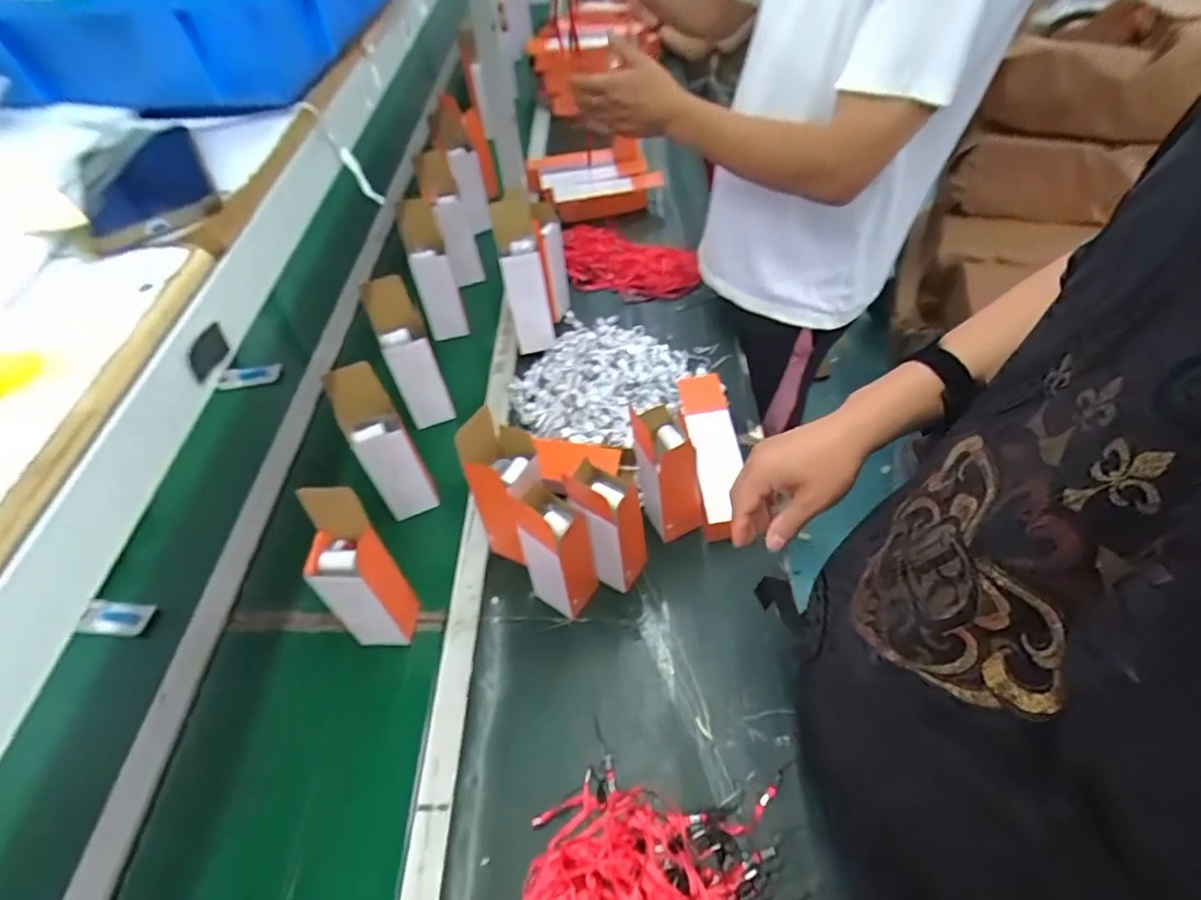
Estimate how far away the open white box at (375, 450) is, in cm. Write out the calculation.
Endpoints: (340, 368), (420, 515)
Actual size ≈ 23.1 cm
Apparent size = √((420 − 340)² + (515 − 368)²) = 167 px
Focal length ≈ 590 px
Distance from the camera = focal length × actual size / apparent size = 590 × 23.1 / 167 = 81.6 cm
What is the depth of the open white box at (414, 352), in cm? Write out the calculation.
Endpoints: (380, 278), (434, 426)
Actual size ≈ 24.9 cm
Apparent size = √((434 − 380)² + (426 − 278)²) = 158 px
Distance from the camera = focal length × actual size / apparent size = 590 × 24.9 / 158 = 93.0 cm
